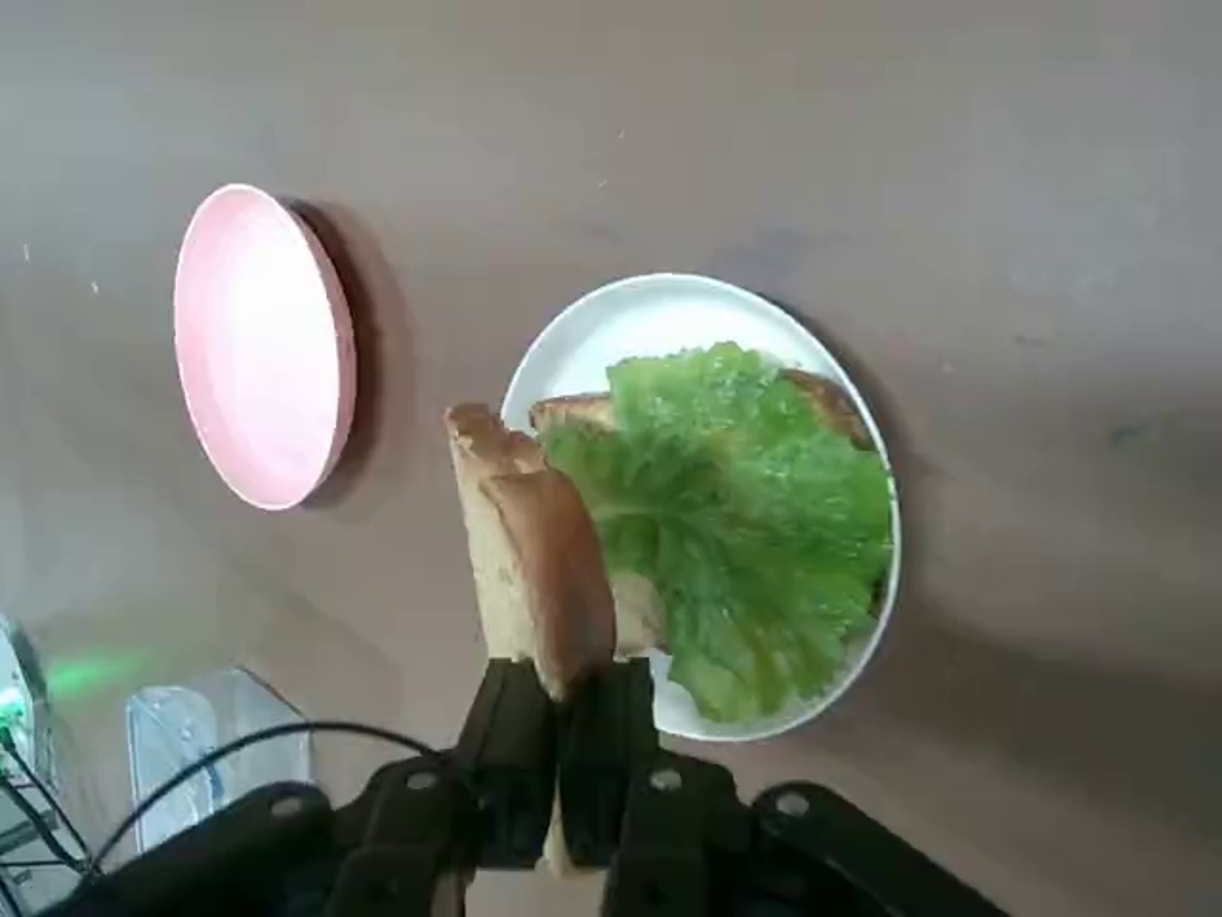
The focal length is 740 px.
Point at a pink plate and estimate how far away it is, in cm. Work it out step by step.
Pixel: (264, 352)
Endpoints: (246, 185), (282, 508)
Size in pixels = sqrt((282 - 246)^2 + (508 - 185)^2) = 325 px
Actual size: about 19.4 cm
Distance from the camera = focal length * actual size / size in pixels = 740 * 19.4 / 325 = 44.2 cm
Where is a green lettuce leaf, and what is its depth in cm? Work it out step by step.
Pixel: (722, 491)
Endpoints: (657, 360), (835, 673)
Size in pixels = sqrt((835 - 657)^2 + (673 - 360)^2) = 360 px
Actual size: about 12.4 cm
Distance from the camera = focal length * actual size / size in pixels = 740 * 12.4 / 360 = 25.5 cm
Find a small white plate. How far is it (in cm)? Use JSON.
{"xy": [655, 314], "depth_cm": 29.0}
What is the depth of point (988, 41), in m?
0.216
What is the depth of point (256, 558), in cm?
55.3
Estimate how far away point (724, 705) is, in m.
0.254
